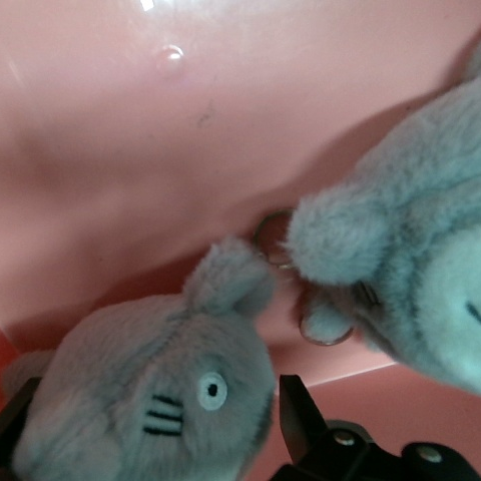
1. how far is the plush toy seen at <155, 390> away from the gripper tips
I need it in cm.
6.3
